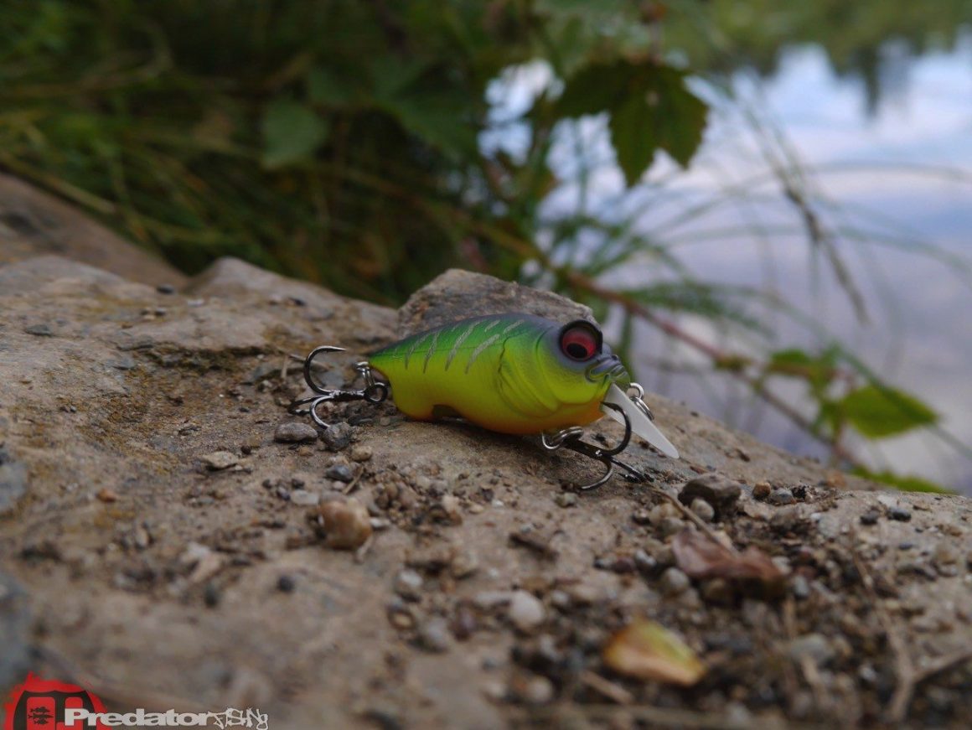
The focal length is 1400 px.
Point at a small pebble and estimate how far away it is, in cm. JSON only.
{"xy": [711, 491], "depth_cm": 20.4}
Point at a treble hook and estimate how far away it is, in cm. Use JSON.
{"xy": [594, 450], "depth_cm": 21.8}
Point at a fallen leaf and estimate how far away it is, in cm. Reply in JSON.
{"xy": [722, 560], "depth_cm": 18.5}
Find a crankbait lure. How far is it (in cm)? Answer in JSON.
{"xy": [504, 381], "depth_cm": 20.7}
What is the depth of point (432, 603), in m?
0.18
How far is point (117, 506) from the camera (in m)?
0.19
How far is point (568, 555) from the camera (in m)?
0.19
